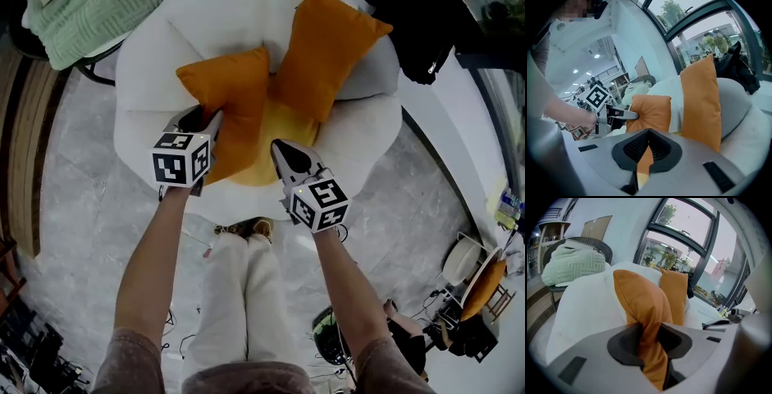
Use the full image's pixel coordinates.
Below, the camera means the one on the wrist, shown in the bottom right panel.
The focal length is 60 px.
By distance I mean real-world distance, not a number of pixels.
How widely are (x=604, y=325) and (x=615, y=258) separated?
603 millimetres

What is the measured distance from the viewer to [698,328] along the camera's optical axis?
0.307m

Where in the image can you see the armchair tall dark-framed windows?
(688, 240)

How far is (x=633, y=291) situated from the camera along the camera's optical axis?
10.1cm

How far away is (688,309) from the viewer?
0.432m

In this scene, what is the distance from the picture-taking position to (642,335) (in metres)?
0.096

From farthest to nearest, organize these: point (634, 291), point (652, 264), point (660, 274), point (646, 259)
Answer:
point (646, 259)
point (652, 264)
point (660, 274)
point (634, 291)

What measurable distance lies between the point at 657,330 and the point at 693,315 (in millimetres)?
448

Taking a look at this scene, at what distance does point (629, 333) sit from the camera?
7.0 centimetres

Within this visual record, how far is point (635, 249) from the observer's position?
0.599 metres

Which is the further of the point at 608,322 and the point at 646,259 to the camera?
the point at 646,259

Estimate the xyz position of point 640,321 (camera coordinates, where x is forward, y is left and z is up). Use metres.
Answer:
(0.098, 0.015, -0.049)

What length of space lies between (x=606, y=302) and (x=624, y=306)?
0.157 m

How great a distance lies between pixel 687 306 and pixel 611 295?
1.763 ft

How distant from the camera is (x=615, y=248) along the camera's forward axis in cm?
43.3

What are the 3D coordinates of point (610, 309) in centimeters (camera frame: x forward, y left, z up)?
(21.3, 16.1, -6.1)

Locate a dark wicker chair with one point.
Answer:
[599,246]

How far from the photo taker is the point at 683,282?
0.295m
